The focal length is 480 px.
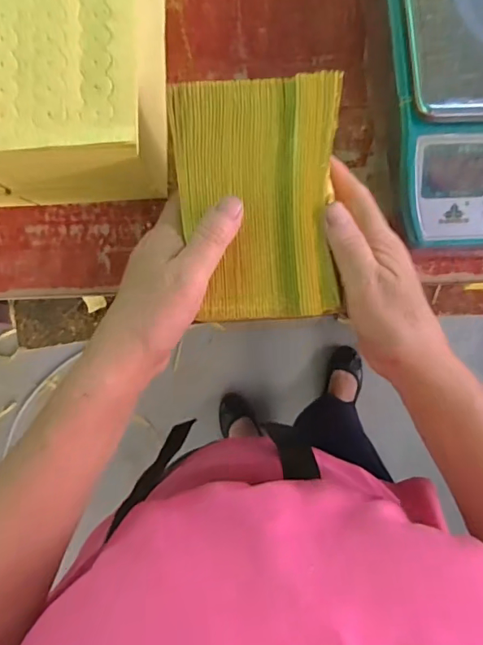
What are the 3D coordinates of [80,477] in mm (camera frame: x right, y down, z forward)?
(-95, 90, 312)

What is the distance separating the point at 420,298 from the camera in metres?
0.30

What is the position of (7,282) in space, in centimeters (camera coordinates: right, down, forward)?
(-20.8, -4.0, 44.8)

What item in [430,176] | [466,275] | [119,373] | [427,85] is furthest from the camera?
[466,275]

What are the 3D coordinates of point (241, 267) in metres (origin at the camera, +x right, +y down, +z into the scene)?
(0.001, -0.038, 0.310)

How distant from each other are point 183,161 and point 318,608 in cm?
25.8

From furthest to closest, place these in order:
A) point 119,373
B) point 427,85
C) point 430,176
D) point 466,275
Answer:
point 466,275
point 430,176
point 427,85
point 119,373

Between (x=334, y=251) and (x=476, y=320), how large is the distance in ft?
3.56

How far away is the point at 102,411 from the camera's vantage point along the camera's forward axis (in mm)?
299

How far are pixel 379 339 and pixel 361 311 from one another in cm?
2.1

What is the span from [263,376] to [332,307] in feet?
3.31

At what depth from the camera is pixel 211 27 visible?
44.8 cm

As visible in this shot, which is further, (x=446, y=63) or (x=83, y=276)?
(x=83, y=276)

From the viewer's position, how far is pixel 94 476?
317 mm

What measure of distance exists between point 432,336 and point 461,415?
0.05 m

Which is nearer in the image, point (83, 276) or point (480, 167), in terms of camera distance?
point (480, 167)

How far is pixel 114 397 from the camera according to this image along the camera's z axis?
0.30 metres

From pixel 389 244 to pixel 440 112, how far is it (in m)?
0.12

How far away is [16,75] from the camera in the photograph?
32.1 cm

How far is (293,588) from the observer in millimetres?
222

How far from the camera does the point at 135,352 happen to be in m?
0.29

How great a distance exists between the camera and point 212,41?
447 mm
